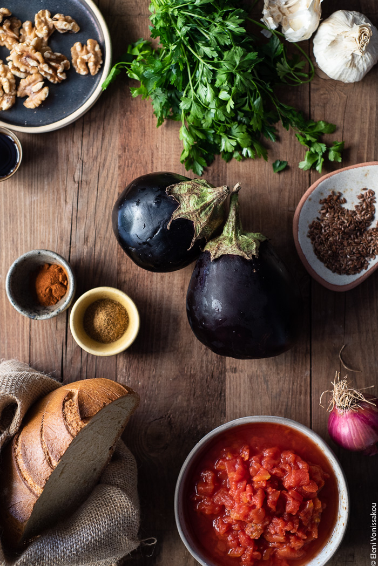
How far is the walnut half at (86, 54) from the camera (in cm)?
76.5
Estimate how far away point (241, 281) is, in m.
0.71
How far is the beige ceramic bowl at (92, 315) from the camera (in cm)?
75.2
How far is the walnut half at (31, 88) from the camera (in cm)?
76.8
